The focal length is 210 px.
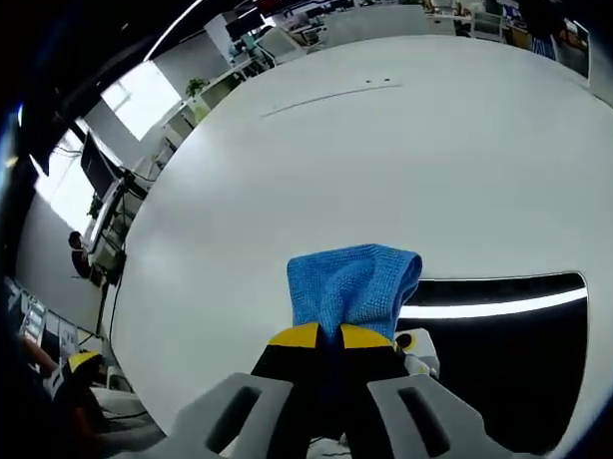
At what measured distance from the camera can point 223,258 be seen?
0.702 feet

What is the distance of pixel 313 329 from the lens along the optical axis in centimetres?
9.6

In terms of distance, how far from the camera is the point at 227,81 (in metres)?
3.342

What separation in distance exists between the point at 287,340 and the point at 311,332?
13 mm

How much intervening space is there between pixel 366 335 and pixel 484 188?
0.159 metres

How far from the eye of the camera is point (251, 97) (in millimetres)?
534

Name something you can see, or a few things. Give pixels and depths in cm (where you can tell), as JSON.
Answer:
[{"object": "blue cloth", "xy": [354, 287], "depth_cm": 10.8}, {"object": "mirror", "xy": [496, 366]}]

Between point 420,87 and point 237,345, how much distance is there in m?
0.411

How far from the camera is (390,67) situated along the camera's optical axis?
31.1 cm

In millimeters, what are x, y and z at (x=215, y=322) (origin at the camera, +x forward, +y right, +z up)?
(177, -90, -90)

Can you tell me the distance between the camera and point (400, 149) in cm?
19.0

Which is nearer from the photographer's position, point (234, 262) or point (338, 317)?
point (338, 317)

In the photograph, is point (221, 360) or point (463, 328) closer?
point (463, 328)

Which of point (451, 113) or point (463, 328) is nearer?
point (463, 328)

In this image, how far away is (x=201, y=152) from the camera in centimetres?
44.4

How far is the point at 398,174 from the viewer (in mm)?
175

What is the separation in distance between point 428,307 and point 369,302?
0.155ft

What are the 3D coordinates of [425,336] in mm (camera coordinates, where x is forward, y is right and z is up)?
(100, 71, -65)
